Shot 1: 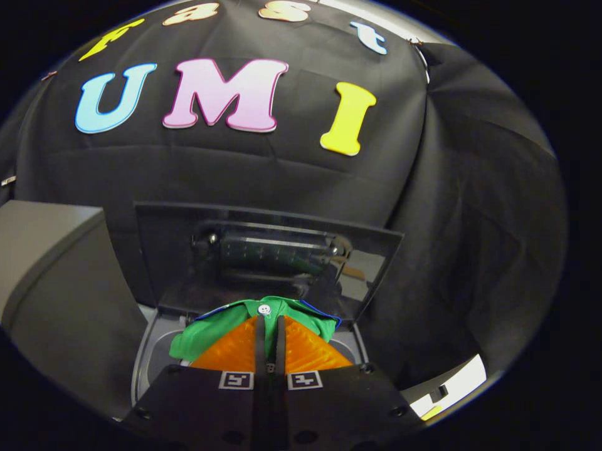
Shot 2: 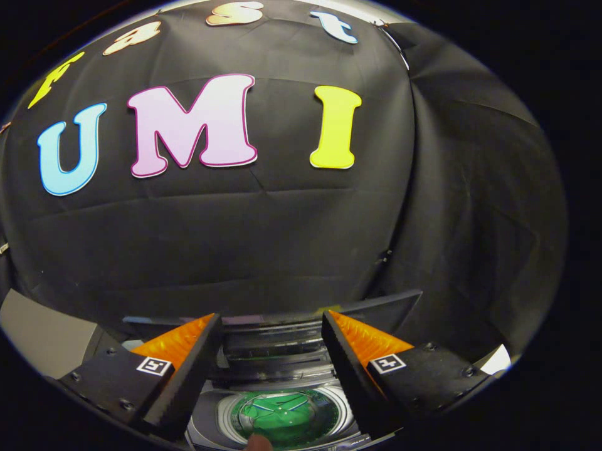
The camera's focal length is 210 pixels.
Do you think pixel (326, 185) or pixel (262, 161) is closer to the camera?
Pixel (262, 161).
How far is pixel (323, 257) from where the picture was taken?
Around 80.4 cm.
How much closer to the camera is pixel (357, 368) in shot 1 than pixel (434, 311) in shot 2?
64.2 cm.
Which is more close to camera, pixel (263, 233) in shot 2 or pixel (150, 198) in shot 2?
Pixel (150, 198) in shot 2.
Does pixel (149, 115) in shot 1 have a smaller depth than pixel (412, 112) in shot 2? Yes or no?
Yes.
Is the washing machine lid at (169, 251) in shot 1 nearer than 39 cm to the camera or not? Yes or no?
Yes.
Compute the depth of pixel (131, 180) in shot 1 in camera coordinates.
Around 52.4 cm.
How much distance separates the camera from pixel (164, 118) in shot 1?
Around 47.0 cm.
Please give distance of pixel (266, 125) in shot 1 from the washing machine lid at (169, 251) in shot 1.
Around 55.8 cm.
